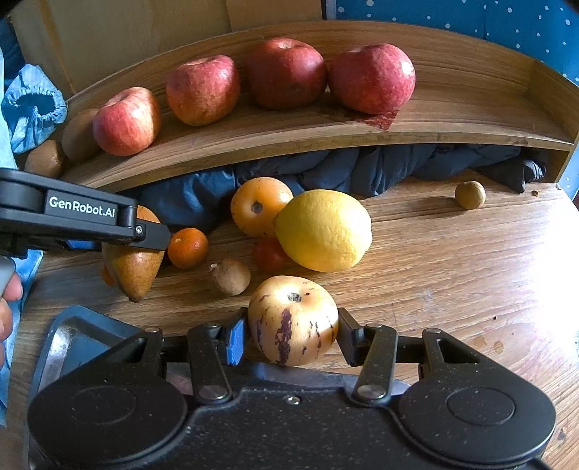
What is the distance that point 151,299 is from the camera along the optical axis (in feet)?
0.62

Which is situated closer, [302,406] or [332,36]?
[302,406]

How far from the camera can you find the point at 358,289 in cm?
17.8

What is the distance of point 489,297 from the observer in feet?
0.52

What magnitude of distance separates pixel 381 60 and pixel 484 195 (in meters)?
0.14

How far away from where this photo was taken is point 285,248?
172 mm

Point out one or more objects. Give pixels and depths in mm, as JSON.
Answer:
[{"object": "purple-streaked pale fruit", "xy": [293, 320], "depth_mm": 112}]

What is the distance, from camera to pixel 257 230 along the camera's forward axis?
0.19 m

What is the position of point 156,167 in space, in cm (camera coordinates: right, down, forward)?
(-10.4, -6.3, 18.1)

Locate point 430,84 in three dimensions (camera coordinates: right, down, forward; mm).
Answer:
(146, -174, 219)

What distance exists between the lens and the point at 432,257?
0.604ft

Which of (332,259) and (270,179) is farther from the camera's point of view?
(270,179)

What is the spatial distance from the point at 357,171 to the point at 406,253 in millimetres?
79

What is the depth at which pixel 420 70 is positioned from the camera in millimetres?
213

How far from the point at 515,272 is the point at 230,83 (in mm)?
272

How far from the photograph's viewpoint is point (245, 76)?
0.19m

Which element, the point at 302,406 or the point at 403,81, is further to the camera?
the point at 403,81

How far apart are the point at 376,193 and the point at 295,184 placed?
0.07 metres
